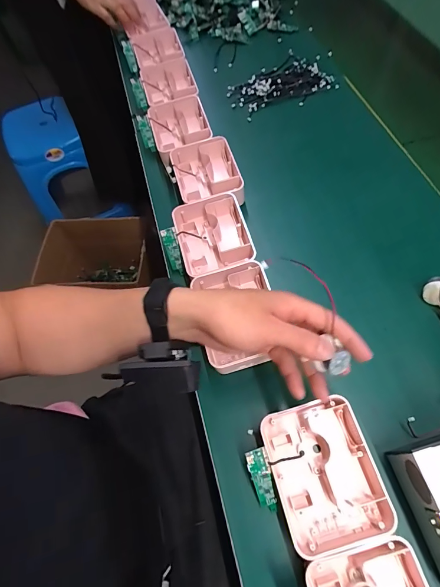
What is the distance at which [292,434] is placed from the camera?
38.2 centimetres

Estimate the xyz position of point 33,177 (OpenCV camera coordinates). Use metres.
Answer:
(-0.636, -0.400, 1.161)

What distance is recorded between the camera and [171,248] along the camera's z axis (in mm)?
497

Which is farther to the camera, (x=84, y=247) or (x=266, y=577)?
(x=84, y=247)

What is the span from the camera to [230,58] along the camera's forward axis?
719 millimetres

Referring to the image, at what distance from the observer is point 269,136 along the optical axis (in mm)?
599

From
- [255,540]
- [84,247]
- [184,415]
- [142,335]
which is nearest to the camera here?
[142,335]

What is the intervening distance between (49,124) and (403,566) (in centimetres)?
134.4

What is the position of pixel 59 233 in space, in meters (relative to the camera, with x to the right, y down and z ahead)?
(-0.549, -0.210, 1.170)

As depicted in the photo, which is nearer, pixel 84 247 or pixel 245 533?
pixel 245 533

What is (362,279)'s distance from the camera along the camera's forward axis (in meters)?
0.509

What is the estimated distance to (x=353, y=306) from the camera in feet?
1.671

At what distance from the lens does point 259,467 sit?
13.93 inches

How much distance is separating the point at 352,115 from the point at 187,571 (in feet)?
2.451

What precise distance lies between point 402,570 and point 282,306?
278 mm

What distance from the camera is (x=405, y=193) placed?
1.741 ft

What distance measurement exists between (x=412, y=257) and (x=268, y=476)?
0.351m

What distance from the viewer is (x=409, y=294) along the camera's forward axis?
1.507 ft

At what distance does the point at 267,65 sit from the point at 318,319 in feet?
2.094

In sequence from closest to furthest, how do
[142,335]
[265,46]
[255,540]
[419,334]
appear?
[142,335] → [255,540] → [419,334] → [265,46]

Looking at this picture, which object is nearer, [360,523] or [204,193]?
[360,523]

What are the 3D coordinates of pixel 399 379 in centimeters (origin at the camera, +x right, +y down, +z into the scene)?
(23.5, 11.3, 43.7)

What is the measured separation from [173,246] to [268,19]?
0.640 metres
